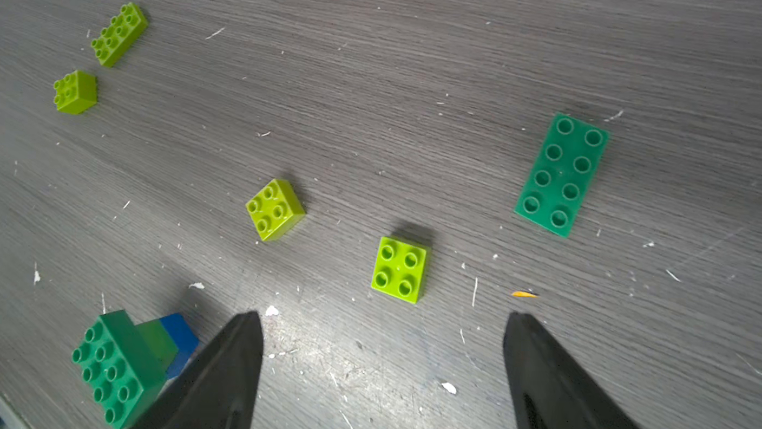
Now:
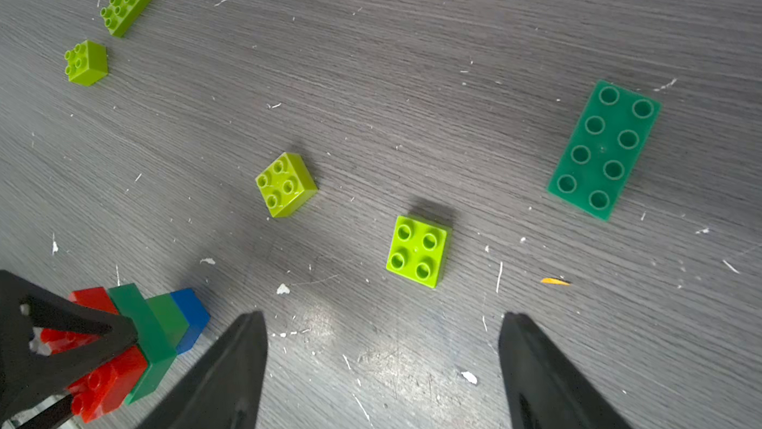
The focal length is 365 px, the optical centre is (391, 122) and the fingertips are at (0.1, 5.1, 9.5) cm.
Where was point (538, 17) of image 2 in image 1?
[505, 55]
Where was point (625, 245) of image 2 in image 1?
[584, 259]
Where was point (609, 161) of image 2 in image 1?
[566, 184]
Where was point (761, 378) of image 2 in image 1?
[701, 375]
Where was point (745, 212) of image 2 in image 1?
[683, 226]
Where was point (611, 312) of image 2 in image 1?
[573, 321]
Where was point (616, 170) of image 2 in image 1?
[573, 192]
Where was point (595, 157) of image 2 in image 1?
[555, 181]
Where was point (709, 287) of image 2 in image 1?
[655, 294]
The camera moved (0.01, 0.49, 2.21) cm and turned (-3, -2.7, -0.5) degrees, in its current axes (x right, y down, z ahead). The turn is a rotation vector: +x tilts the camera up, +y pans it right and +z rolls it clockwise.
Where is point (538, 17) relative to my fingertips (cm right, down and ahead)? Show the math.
Match in image 1: (505, 55)
Lens distortion: small, but non-square pixels can throw off triangulation
Depth ≈ 23.5 cm
Right of the camera ≈ 9.5 cm
Down from the camera ≈ -6.3 cm
From the fingertips = (right, down, depth) - fingertips = (9.5, -6.3, 23.5) - (0.1, 5.1, 9.5) = (9.4, -11.4, 14.0) cm
Between the fingers? no
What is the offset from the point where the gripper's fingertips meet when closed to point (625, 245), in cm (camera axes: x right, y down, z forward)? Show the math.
Match in image 1: (584, 259)
Lens distortion: small
With the camera's turn undone = (584, 259) rotated by (3, 2.7, 0.5) degrees = (602, 243)
Shift in x = 602 - 625 = -23 px
Pixels from centre = 602 - 391 = 211 px
Depth = (focal length · move right - pixels from centre · move ahead) / shift = (365 · 0.01 - 211 · 2.21) / (-23) = (3.65 - 466.31) / (-23) = -462.66 / (-23) = 20.1 cm
Right of the camera ≈ 13.0 cm
Down from the camera ≈ 6.3 cm
From the fingertips = (right, down, depth) - fingertips = (13.0, 6.3, 20.1) - (0.1, 5.1, 9.5) = (12.9, 1.2, 10.6) cm
Between the fingers? no
